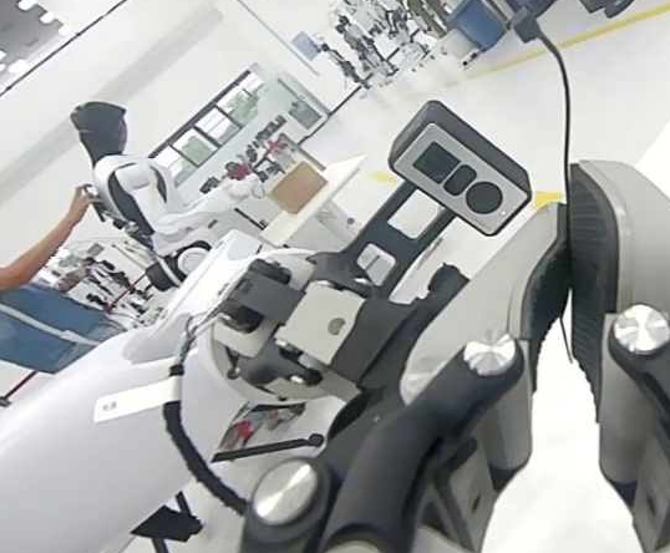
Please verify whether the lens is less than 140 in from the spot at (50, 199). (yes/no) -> No.
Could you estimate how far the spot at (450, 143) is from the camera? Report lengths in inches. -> 10.0 in.
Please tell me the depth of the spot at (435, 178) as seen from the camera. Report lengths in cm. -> 26.3 cm.
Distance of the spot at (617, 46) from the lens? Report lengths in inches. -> 110.8 in.
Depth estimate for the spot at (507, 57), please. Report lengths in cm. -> 445.1 cm.
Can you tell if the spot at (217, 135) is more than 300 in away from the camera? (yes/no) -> No.
